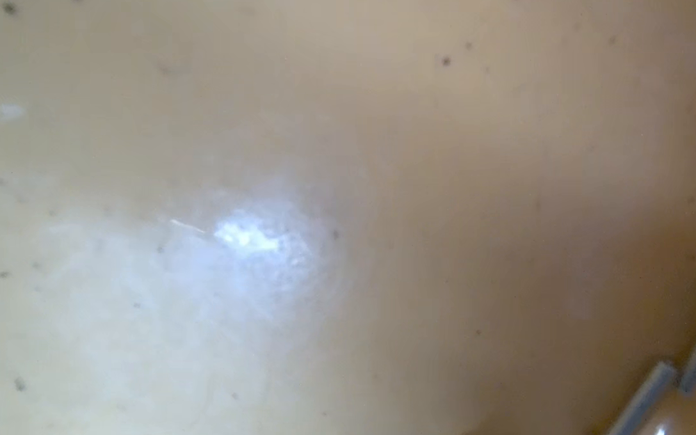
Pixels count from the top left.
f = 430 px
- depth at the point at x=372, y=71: 63 mm
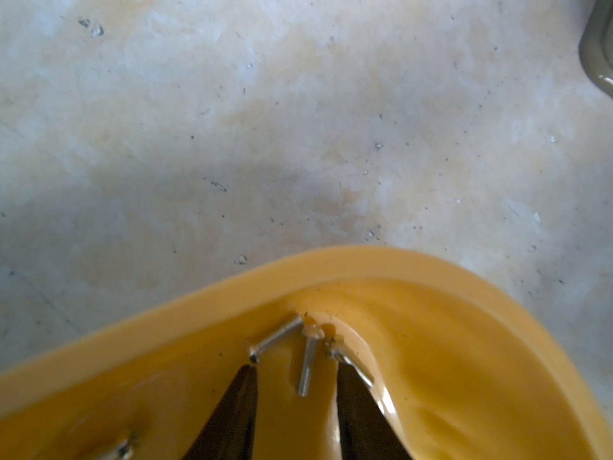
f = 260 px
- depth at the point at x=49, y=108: 106 mm
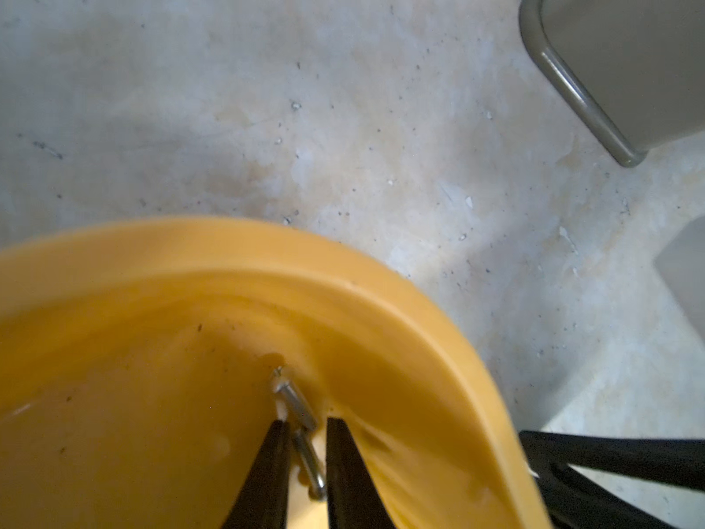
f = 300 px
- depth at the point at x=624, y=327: 192 mm
